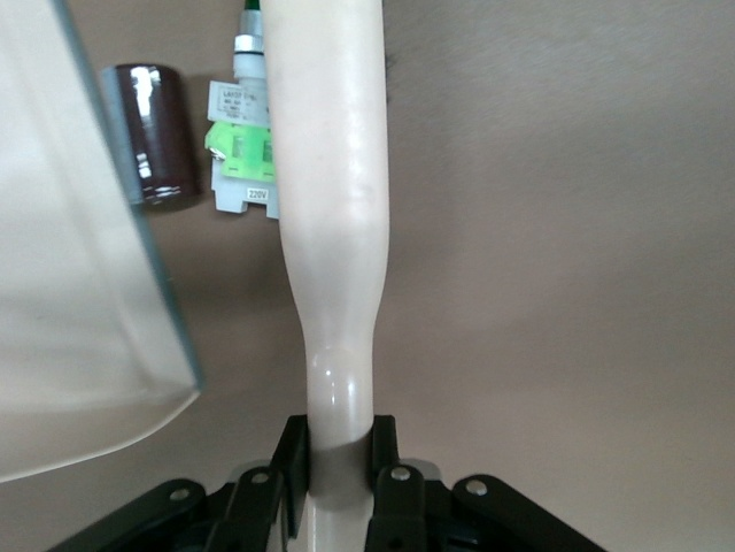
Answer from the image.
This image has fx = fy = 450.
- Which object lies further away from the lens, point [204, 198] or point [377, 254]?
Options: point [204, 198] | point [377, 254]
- point [204, 198]
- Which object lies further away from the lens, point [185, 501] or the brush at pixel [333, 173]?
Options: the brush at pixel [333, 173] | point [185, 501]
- the brush at pixel [333, 173]
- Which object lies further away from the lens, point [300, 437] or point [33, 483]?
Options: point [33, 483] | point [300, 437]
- point [33, 483]
